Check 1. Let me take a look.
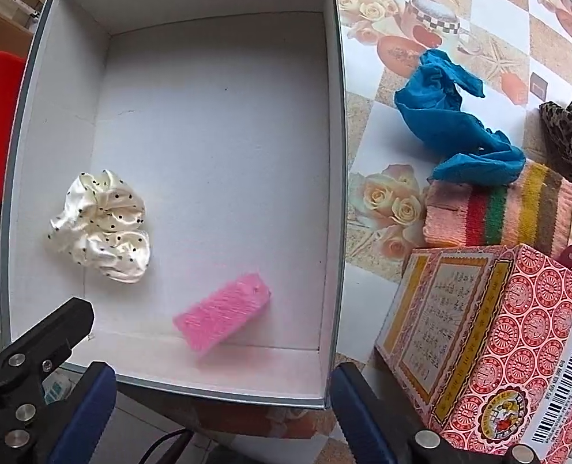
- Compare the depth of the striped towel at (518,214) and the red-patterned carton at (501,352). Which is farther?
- The striped towel
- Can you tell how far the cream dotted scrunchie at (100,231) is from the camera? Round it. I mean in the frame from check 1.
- 0.23 metres
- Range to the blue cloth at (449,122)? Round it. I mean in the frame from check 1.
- 0.22 metres
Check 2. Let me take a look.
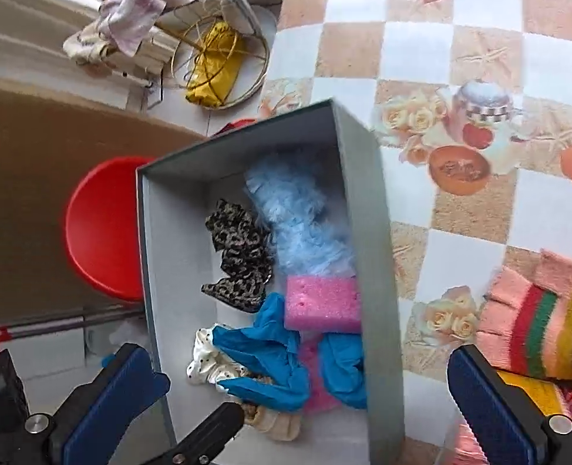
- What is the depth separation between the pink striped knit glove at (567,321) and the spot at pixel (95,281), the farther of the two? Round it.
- 0.43 metres
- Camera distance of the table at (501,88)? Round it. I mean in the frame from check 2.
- 0.25 metres
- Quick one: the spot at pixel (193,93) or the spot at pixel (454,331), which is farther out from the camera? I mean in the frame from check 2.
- The spot at pixel (193,93)
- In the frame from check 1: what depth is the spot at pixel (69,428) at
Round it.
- 0.06 metres
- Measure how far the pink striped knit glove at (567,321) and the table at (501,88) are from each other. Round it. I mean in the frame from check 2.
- 0.19 metres
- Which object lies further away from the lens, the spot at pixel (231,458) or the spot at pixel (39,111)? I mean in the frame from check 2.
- The spot at pixel (39,111)
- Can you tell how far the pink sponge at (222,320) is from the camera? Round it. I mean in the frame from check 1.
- 0.21 metres
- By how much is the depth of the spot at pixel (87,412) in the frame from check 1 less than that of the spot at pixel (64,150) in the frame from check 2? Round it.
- 0.67 metres
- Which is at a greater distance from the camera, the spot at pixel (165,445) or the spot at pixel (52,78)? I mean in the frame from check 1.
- The spot at pixel (165,445)
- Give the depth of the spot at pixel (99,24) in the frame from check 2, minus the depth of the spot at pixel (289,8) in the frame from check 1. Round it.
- 0.34 metres
